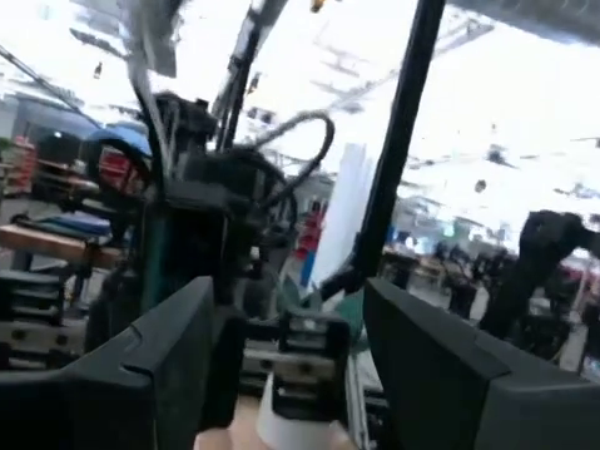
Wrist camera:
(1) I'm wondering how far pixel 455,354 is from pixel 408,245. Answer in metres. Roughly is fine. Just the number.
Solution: 5.0
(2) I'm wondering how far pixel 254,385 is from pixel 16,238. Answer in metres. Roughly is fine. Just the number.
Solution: 1.3
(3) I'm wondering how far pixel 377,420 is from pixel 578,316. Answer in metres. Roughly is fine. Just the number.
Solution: 4.5
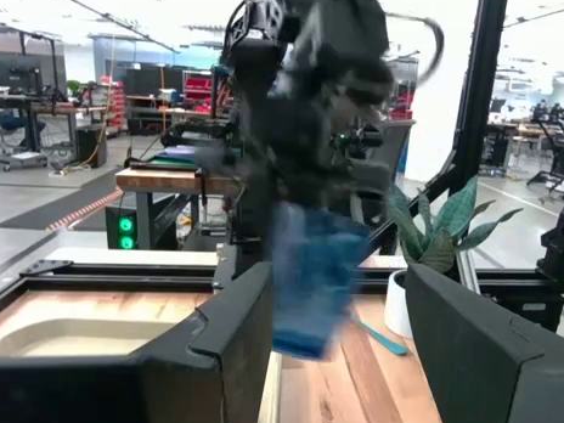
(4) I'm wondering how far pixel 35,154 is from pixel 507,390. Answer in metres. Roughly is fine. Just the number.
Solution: 6.0
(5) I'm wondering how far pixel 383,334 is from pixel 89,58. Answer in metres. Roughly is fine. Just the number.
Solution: 5.9
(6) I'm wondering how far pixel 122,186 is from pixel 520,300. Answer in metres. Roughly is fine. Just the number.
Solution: 1.5
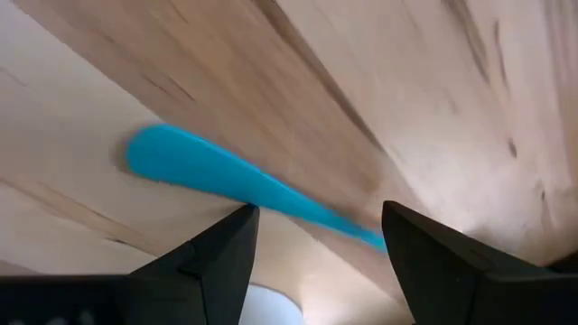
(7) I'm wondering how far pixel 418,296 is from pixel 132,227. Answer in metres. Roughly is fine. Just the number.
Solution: 0.1
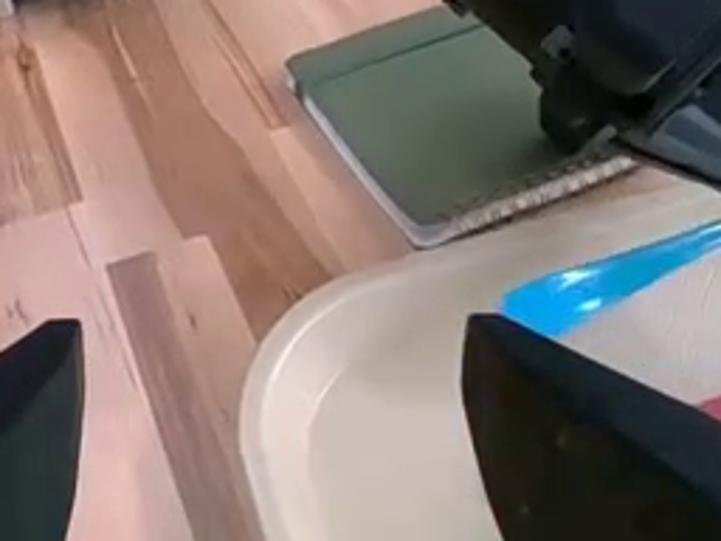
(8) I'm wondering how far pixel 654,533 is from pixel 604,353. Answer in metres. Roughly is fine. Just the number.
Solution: 0.3
